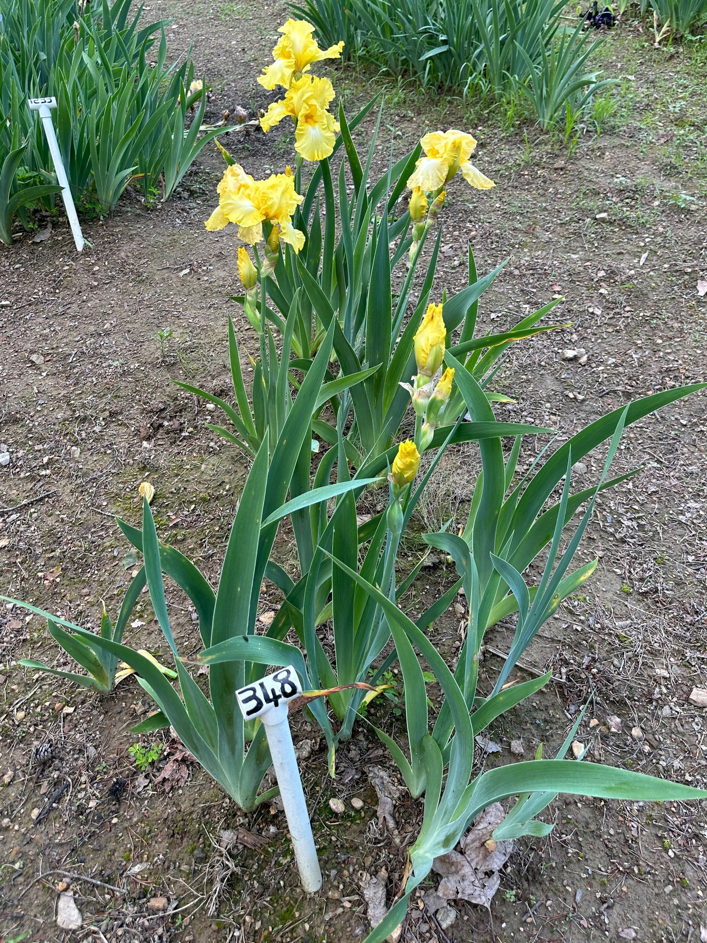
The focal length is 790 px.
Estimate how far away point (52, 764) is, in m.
1.083
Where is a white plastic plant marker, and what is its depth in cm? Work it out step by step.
Location: (285, 763)
Opposite edges: (266, 676), (313, 891)
Apparent size = sqrt((313 - 266)^2 + (891 - 676)^2) = 220 px
Real size ≈ 22.0 cm
Depth = focal length * real size / apparent size = 790 * 22.0 / 220 = 79.0 cm
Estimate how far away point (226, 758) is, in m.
0.927
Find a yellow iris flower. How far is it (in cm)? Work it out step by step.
Location: (257, 206)
Opposite edges: (219, 194), (303, 234)
Apparent size = sqrt((303 - 219)^2 + (234 - 194)^2) = 93 px
Real size ≈ 12.3 cm
Depth = focal length * real size / apparent size = 790 * 12.3 / 93 = 104.5 cm
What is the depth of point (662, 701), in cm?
116.2
